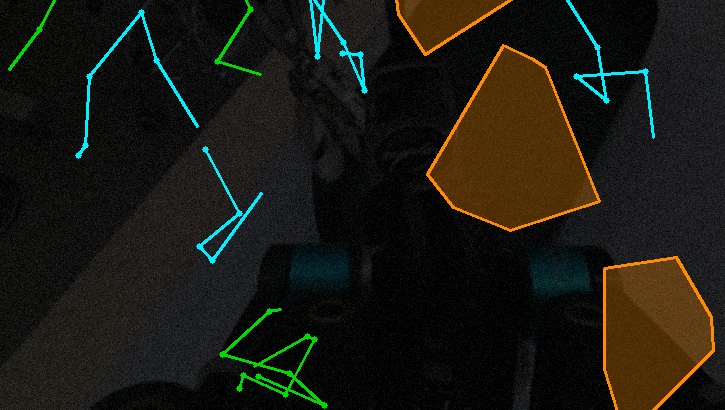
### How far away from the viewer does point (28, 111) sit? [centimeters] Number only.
133

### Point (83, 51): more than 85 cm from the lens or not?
yes

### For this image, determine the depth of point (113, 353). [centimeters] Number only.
36

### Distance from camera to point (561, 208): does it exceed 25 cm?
yes

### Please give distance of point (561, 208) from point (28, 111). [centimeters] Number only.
139

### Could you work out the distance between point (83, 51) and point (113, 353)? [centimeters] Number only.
138

